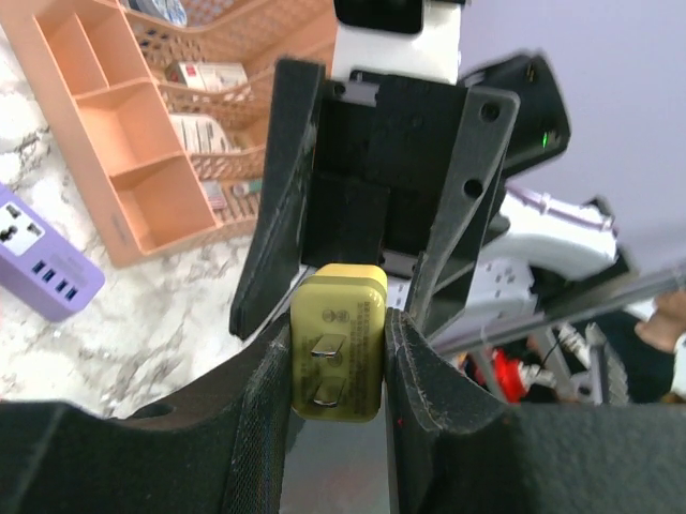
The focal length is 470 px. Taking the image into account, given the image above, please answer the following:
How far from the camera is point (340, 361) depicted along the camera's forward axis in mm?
128

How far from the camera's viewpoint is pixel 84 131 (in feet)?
1.46

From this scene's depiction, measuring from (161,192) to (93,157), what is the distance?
0.07m

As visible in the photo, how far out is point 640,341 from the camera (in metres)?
1.53

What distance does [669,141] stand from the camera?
0.66m

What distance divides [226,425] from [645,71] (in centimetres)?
77.9

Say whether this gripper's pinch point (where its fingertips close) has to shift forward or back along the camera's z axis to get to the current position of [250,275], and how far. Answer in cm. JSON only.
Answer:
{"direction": "forward", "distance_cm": 2.4}

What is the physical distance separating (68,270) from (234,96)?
1.079 feet

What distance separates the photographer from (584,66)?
65.6 centimetres

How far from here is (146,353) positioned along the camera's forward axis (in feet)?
1.51

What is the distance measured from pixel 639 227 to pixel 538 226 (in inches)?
17.46

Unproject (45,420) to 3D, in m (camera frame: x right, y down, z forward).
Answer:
(-0.021, 0.012, 0.033)

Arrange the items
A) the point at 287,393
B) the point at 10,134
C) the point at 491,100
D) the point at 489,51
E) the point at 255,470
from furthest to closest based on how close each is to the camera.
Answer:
the point at 489,51 > the point at 10,134 > the point at 491,100 > the point at 287,393 > the point at 255,470

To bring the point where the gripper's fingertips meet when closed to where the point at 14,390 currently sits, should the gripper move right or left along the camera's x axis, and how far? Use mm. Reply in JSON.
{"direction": "left", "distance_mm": 245}

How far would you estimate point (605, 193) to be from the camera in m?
0.71

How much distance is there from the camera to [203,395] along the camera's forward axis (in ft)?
0.27

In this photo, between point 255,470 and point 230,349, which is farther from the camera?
point 230,349

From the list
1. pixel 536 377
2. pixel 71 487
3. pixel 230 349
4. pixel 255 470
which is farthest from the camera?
pixel 536 377

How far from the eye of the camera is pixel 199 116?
2.020 ft

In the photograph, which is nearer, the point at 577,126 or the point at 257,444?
the point at 257,444

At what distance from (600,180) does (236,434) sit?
781 millimetres

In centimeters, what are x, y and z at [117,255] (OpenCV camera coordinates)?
(-22.0, -0.1, 46.1)

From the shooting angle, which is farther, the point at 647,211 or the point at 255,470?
the point at 647,211

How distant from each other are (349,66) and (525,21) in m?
0.56

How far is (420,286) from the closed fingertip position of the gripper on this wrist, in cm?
3.8

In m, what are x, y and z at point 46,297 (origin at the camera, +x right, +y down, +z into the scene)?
(-0.234, 0.032, 0.374)

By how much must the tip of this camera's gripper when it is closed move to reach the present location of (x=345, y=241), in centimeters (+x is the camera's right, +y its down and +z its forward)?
(0.3, -2.8, 8.0)
